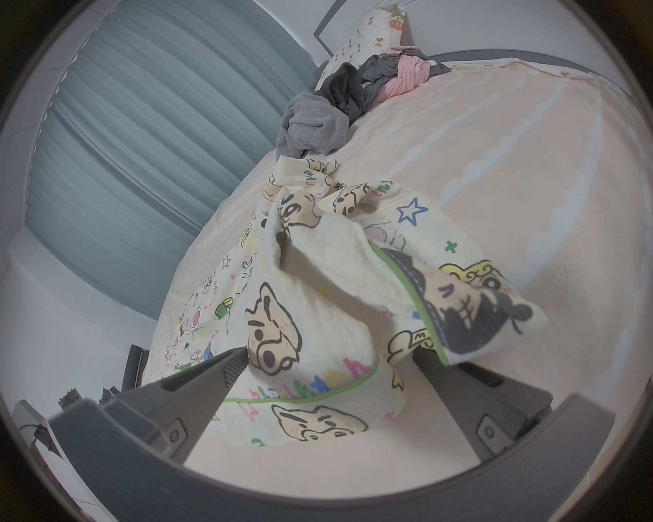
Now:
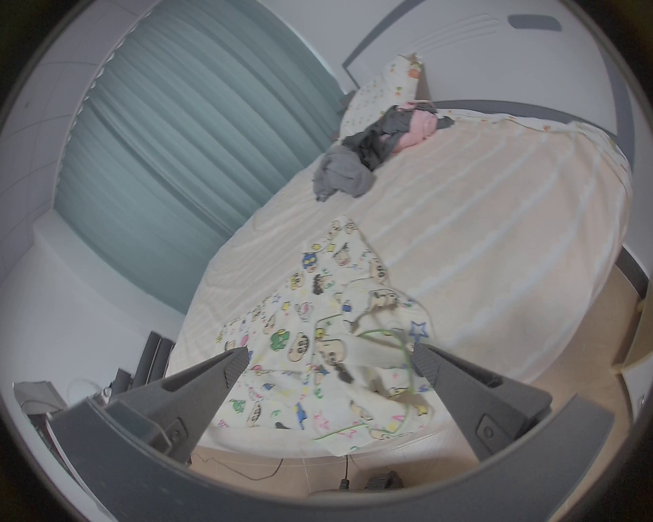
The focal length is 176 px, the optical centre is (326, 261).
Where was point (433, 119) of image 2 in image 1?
[425, 64]
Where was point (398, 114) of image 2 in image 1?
[380, 60]
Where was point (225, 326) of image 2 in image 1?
[174, 346]
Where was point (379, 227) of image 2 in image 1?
[368, 179]
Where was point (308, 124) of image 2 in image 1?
[278, 101]
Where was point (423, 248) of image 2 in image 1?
[470, 201]
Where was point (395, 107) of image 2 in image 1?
[376, 56]
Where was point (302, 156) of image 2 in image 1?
[273, 137]
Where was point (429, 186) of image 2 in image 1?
[441, 118]
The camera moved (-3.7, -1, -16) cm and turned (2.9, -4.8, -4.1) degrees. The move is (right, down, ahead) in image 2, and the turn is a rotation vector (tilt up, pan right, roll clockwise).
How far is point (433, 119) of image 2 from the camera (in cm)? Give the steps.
Match in image 1: (425, 64)
Lens distortion: too large to triangulate
Depth by eye ≈ 42.3 cm
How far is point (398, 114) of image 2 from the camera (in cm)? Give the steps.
Match in image 1: (380, 60)
Lens distortion: too large to triangulate
Depth by eye ≈ 45.8 cm
